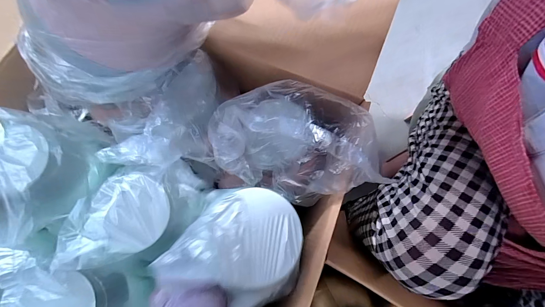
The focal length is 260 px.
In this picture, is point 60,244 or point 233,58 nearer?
point 60,244

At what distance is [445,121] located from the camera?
1.149 ft

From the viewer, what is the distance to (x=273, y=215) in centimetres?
27.5

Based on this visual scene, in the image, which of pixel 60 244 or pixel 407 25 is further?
pixel 407 25

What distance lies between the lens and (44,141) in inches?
13.81

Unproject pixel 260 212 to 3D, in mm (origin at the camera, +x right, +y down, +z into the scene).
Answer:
(-12, 63, 274)

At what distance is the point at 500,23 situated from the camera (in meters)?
0.197

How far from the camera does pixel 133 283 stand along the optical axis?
0.371 meters

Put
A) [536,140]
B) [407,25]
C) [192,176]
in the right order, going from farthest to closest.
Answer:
[407,25]
[192,176]
[536,140]

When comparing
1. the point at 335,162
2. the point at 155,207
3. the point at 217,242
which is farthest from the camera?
the point at 155,207

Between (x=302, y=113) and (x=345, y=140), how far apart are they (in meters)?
0.059

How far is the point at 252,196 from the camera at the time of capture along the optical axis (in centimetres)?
27.7

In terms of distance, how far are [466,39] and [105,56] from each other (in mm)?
1164

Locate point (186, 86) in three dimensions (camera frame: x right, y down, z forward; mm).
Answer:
(-117, -92, 351)

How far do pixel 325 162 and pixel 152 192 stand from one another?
0.222 meters

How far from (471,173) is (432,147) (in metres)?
0.060

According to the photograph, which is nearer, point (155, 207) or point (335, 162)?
point (335, 162)

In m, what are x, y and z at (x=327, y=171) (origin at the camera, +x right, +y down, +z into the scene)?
(0.064, 0.021, 0.301)

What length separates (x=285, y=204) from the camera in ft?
0.918

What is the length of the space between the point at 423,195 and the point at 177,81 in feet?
1.095

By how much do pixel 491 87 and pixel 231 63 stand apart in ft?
1.108

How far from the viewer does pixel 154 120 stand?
0.323 metres

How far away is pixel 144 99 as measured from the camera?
367 mm
